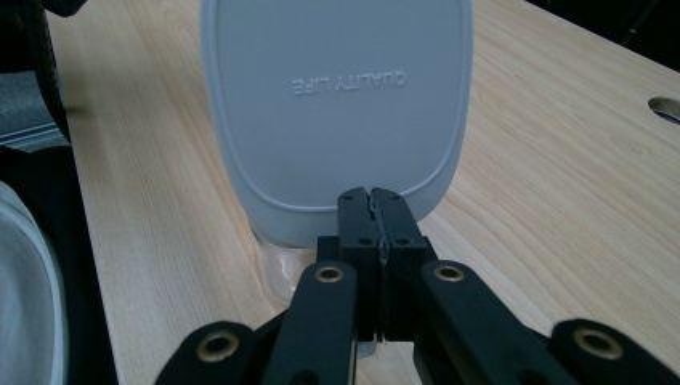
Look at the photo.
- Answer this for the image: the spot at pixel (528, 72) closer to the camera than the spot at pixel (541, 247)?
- no
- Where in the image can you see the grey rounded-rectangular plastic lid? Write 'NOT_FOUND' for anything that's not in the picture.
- (337, 103)
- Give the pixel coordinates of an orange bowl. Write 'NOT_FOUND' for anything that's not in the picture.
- NOT_FOUND
